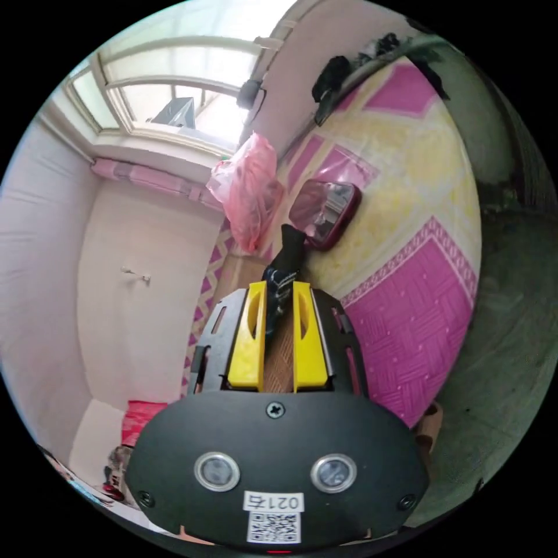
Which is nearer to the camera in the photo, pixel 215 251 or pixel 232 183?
pixel 232 183

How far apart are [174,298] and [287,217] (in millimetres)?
2549

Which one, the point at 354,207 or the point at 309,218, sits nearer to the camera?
the point at 354,207

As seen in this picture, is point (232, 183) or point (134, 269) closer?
point (232, 183)

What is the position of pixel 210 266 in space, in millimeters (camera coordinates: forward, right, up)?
(2480, -1150, 295)

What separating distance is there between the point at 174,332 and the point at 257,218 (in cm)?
273.1

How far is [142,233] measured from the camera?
6.358ft

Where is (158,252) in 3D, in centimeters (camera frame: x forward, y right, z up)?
(211.8, -192.6, 50.5)

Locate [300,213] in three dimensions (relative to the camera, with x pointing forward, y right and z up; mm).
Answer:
(467, 56, 216)

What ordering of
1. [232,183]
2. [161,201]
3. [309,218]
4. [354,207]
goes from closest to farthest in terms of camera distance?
[354,207], [309,218], [232,183], [161,201]

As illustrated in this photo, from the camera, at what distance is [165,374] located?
2491 millimetres

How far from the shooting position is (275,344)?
386 millimetres

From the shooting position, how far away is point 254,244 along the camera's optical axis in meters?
0.761

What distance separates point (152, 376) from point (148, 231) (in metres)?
2.735

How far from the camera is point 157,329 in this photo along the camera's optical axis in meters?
2.319

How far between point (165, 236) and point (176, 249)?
0.275 meters

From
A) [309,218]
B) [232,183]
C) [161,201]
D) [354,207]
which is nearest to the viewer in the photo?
[354,207]

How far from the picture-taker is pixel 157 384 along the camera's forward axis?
96.28 inches

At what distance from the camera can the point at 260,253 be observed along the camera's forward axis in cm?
71.3

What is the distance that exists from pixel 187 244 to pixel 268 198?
85.04 inches

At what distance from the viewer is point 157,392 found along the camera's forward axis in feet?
8.117

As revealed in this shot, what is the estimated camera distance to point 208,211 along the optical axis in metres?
2.299

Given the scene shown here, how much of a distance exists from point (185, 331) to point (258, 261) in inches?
101.92
